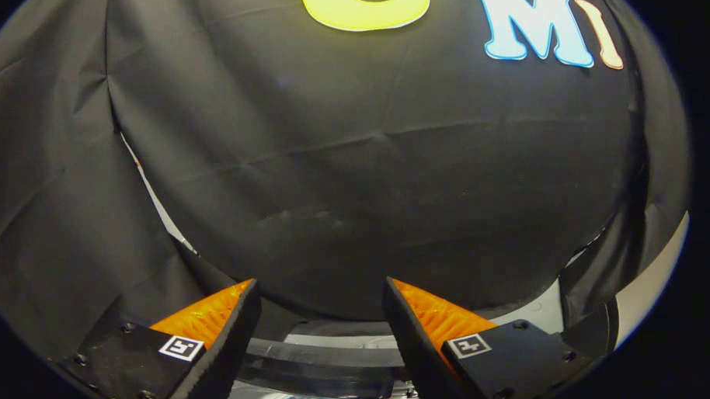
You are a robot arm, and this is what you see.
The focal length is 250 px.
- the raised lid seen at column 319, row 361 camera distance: 29.4 centimeters
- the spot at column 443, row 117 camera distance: 52.9 centimeters
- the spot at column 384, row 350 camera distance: 31.2 centimeters
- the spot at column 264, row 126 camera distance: 50.7 centimeters
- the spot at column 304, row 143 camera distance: 54.4 centimeters
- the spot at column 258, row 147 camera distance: 53.0 centimeters
